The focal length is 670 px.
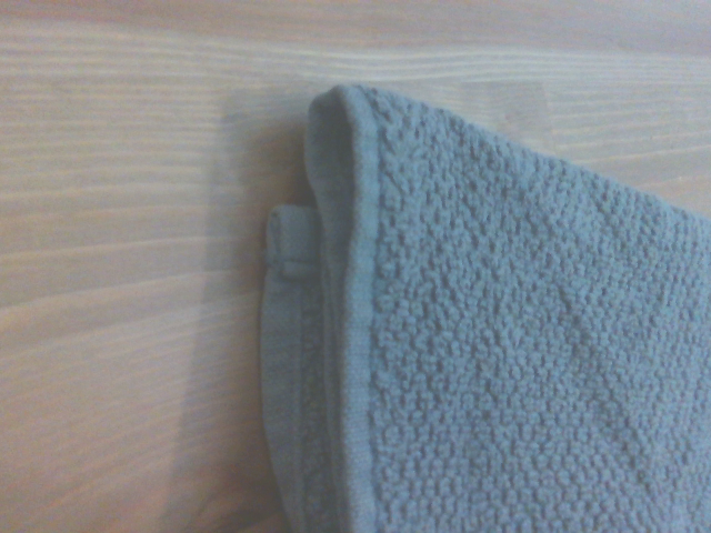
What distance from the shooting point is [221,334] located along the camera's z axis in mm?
142

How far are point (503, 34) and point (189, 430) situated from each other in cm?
15.5

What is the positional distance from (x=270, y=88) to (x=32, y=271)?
0.222ft

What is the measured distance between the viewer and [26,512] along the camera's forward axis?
0.116 m

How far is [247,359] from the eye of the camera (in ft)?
0.478

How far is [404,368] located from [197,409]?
0.044 meters

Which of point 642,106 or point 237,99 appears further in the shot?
point 642,106

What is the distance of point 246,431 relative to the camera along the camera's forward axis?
143 millimetres

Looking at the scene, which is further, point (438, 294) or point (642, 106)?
point (642, 106)

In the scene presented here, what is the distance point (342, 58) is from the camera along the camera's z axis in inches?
6.75

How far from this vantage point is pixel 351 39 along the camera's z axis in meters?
0.174

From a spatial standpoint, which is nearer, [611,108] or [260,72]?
[260,72]

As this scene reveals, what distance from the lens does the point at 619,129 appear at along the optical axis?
0.250 meters

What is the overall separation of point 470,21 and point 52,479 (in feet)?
0.544

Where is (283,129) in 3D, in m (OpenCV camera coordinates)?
(-0.016, -0.034, 0.158)

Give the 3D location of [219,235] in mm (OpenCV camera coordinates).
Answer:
(-29, -8, 145)

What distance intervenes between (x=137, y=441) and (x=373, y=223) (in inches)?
2.52

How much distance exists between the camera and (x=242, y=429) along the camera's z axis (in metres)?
0.143

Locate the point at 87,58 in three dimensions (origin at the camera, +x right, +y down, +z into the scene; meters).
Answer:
(-0.051, -0.042, 0.131)

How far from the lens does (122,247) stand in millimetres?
131

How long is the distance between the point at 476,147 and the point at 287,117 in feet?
0.152
